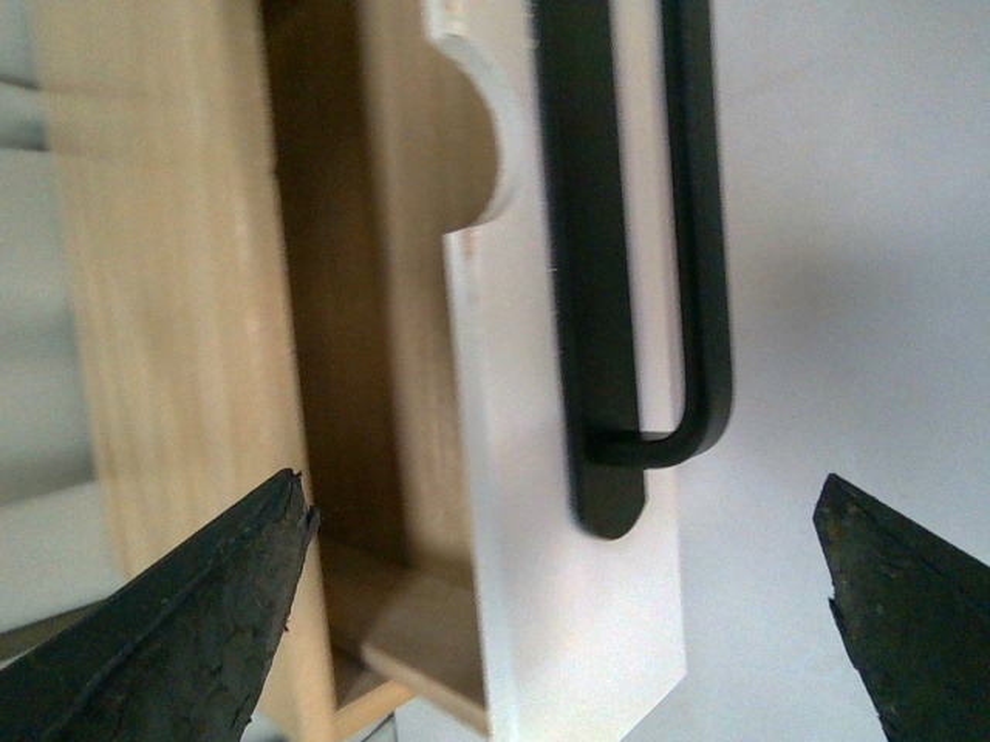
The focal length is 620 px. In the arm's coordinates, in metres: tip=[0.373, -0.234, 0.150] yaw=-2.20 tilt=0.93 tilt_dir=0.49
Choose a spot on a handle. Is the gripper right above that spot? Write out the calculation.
Handle: at (610, 452)
Going straight down, the gripper lands at: (696, 450)
Gap right in the picture ≈ -0.022 m
Gap up in the picture ≈ -0.006 m
Picture right, in the arm's axes = (cos(yaw), sin(yaw)) = (cos(-2.20), sin(-2.20)) = (-0.589, -0.808)
Picture up, in the arm's axes = (-sin(yaw), cos(yaw)) = (0.808, -0.589)
Move = gap right × picture right + gap up × picture up = -0.022 × (-0.589, -0.808) + (-0.006) × (0.808, -0.589) = (0.008, 0.021) m
Goal = tip + move = (0.373, -0.234) + (0.008, 0.021) = (0.381, -0.213) m
Distance to move = √(0.008² + 0.021²) = 0.022 m
Lined up (within 0.02 m)? 0.022 ≥ 0.02, so no
